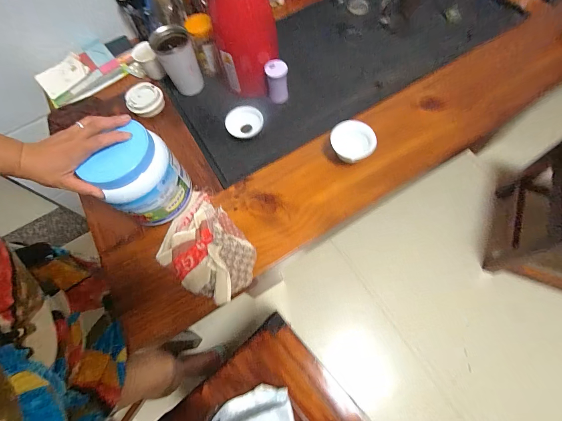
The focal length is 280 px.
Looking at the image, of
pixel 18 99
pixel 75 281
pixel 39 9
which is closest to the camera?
pixel 75 281

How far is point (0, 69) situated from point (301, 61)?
834 millimetres

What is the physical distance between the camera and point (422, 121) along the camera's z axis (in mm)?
625

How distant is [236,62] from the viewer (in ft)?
2.29

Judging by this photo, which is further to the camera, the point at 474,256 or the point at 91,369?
the point at 474,256

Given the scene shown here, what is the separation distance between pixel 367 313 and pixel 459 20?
1168 mm

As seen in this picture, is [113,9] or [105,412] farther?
[113,9]

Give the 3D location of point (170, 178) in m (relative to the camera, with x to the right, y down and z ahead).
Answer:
(-0.194, -0.056, 0.489)

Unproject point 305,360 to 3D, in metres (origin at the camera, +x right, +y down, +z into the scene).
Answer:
(0.063, 0.397, 0.737)

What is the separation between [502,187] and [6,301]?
1.66 m

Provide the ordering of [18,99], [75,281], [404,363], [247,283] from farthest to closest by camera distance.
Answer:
[404,363], [18,99], [75,281], [247,283]

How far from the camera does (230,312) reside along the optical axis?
124.0 centimetres

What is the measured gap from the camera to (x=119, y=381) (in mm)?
553

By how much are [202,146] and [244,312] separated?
0.84 meters

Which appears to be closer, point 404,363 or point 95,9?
point 95,9

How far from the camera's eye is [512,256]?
105.7cm

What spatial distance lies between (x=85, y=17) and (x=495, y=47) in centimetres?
106.3

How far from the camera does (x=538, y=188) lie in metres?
1.13

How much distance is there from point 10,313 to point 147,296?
0.24 m

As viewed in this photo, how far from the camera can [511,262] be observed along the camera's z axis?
106.4 centimetres

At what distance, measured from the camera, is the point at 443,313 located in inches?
48.54

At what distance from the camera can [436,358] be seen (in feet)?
3.66

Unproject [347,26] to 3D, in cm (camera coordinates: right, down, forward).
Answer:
(18.4, -50.8, 77.0)
